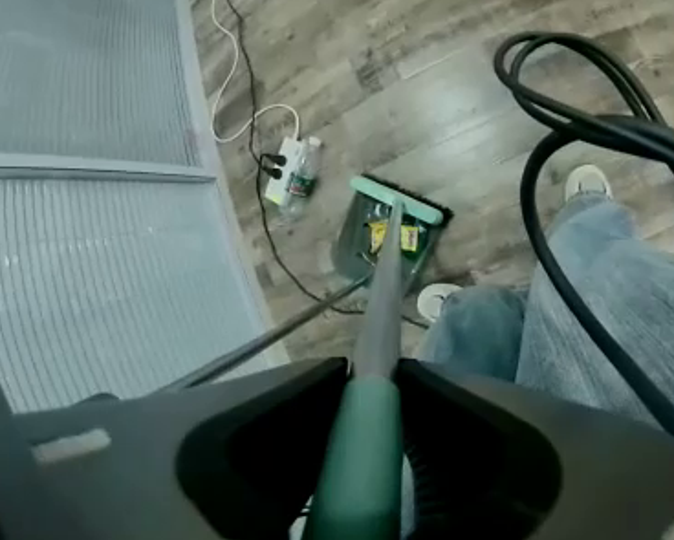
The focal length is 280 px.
Operator: How far from pixel [559, 57] is pixel [445, 96] in cm?
Robot: Somewhere around 32cm.
Operator: From the camera, how far is pixel [559, 57] in cm?
Robot: About 43cm from the camera.
Operator: In terms of distance to the camera, which is greater: pixel [228, 193] or pixel [587, 21]?
Robot: That would be pixel [228, 193].
Operator: Depth of pixel [467, 216] from the viewer in cm?
Robot: 64cm.
Operator: Which one's nearer, pixel [460, 86] or pixel [209, 348]?
Robot: Going with pixel [460, 86].
Operator: How far is pixel [445, 96] from me, looking through this camera in cm?
Robot: It's roughly 59cm from the lens.
